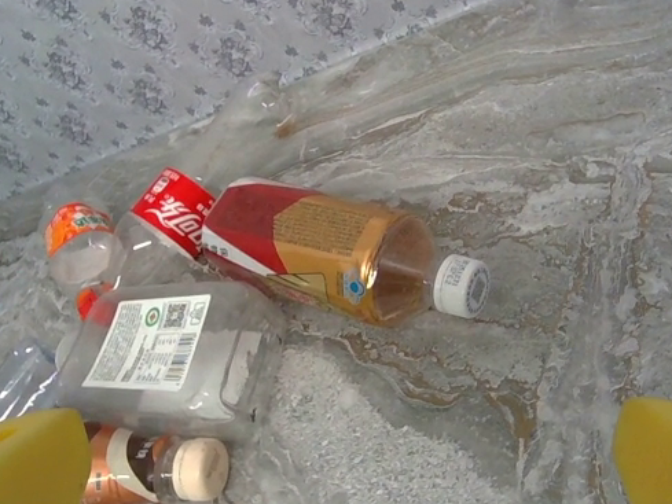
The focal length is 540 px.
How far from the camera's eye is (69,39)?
1.747 feet

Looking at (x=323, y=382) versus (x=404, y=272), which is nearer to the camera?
(x=404, y=272)

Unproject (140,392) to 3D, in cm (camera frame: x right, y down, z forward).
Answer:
(-11.1, 8.0, 31.2)

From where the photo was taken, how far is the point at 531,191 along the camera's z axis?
325 mm

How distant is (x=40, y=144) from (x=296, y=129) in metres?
0.372

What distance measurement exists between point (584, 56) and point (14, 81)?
0.570m

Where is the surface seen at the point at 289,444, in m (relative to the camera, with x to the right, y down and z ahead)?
(-0.026, 0.109, 0.309)

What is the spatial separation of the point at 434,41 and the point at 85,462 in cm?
43.9

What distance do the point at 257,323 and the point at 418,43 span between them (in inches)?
11.56

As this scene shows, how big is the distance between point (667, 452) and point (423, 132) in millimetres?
340

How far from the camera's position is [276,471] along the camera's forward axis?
30.3 cm

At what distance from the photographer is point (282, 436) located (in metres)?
0.314

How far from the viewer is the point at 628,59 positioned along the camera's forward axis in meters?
0.344

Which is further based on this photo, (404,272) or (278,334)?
(278,334)

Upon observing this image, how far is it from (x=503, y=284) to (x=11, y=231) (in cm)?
58.8

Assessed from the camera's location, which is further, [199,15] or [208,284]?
[199,15]

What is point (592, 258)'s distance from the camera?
28.3cm

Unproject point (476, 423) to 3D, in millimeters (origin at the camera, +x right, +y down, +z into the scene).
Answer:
(69, 84, 266)

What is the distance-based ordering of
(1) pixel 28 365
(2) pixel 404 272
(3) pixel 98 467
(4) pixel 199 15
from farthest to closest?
(4) pixel 199 15 > (1) pixel 28 365 > (3) pixel 98 467 > (2) pixel 404 272

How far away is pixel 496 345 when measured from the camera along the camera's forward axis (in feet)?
0.927

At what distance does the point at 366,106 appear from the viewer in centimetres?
44.8

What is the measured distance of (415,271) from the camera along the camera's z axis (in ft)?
0.930

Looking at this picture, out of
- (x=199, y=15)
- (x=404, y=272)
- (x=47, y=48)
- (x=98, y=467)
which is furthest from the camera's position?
(x=47, y=48)
